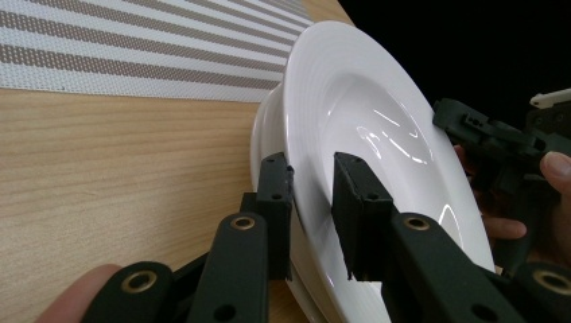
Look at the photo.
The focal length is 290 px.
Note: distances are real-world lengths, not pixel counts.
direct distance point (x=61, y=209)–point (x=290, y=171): 9.4 centimeters.
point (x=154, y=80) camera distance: 17.5 centimeters.
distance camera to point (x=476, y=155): 26.0 centimeters.
